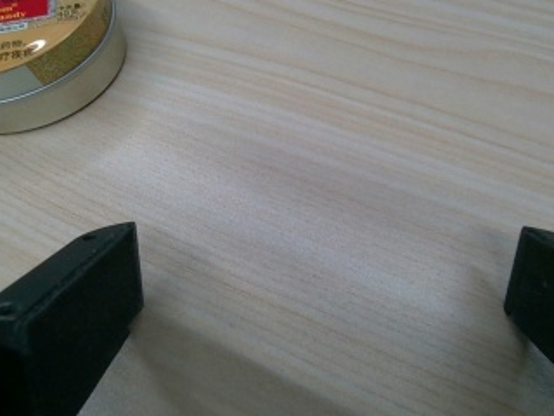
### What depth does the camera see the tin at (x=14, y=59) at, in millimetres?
I'd say 103 millimetres.

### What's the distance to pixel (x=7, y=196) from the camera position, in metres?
It's about 0.111 metres away.

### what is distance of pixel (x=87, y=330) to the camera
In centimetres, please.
Depth: 6.5 centimetres.

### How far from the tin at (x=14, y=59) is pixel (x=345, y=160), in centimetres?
Around 9.7 centimetres.

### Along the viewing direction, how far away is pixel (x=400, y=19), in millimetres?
Roughly 146 millimetres from the viewpoint.

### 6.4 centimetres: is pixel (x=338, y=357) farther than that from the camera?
Yes.

